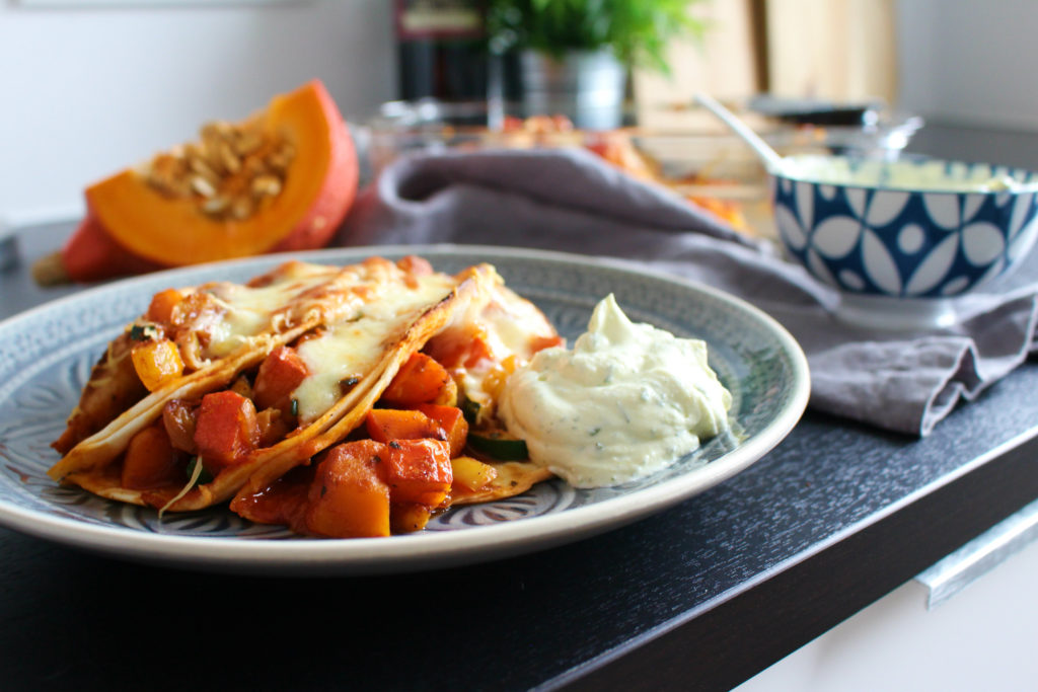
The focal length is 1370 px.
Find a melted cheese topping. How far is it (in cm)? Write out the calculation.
Position in the image: (361, 342)
Edges: (297, 400), (442, 274)
Span in the image = √((442 - 297)² + (400 - 274)²) = 192 px
Real span ≈ 6.2 cm
Distance = focal length · real span / span in the image = 1370 · 6.2 / 192 = 44.2 cm
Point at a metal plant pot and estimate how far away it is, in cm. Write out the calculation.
Position in the image: (575, 87)
Edges: (520, 75), (622, 97)
Span in the image = √((622 - 520)² + (97 - 75)²) = 104 px
Real span ≈ 9.1 cm
Distance = focal length · real span / span in the image = 1370 · 9.1 / 104 = 119.9 cm
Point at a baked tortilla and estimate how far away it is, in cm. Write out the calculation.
Position in the image: (310, 319)
Edges: (57, 440), (538, 311)
Span in the image = √((538 - 57)² + (440 - 311)²) = 498 px
Real span ≈ 16.0 cm
Distance = focal length · real span / span in the image = 1370 · 16.0 / 498 = 44.0 cm
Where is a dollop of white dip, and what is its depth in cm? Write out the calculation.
Position in the image: (614, 401)
Edges: (503, 420), (721, 385)
Span in the image = √((721 - 503)² + (420 - 385)²) = 221 px
Real span ≈ 6.8 cm
Distance = focal length · real span / span in the image = 1370 · 6.8 / 221 = 42.2 cm
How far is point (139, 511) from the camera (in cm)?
39.7
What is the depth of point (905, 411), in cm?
48.3
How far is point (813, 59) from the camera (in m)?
1.45
